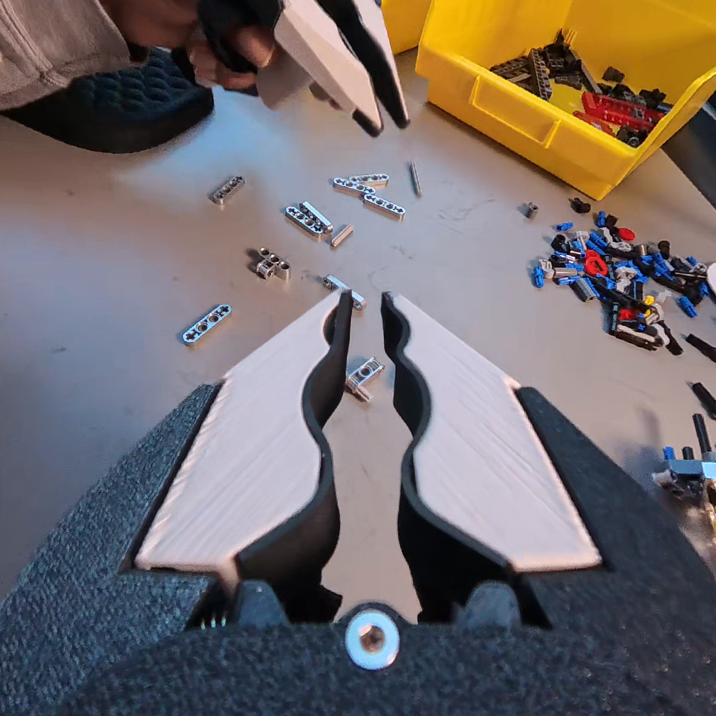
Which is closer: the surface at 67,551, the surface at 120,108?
The surface at 67,551.
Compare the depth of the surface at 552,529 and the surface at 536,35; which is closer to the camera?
The surface at 552,529.
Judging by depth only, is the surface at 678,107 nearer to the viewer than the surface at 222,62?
Nope.
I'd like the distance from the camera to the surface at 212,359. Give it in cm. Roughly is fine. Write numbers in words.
Twenty-four centimetres.
